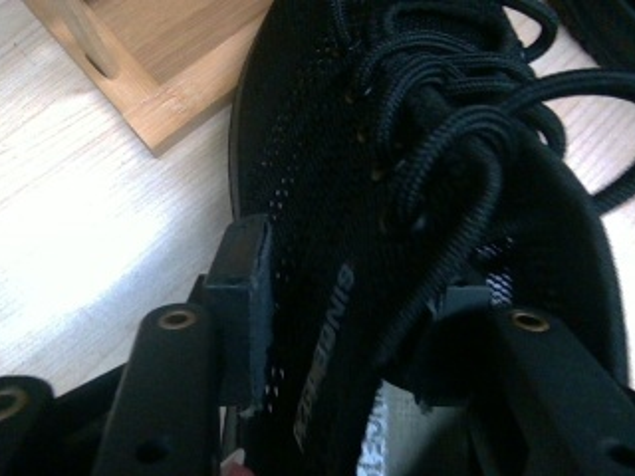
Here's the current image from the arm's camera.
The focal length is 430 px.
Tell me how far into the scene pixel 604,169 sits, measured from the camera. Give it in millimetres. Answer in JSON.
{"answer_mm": 204}
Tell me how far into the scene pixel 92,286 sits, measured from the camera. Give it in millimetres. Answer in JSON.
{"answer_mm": 165}
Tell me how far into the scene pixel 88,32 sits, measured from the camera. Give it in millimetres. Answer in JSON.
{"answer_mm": 153}
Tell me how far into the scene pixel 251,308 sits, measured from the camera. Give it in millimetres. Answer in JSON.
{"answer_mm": 78}
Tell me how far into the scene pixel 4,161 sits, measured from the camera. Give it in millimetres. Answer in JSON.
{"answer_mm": 171}
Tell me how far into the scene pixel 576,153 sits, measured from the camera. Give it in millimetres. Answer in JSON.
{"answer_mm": 204}
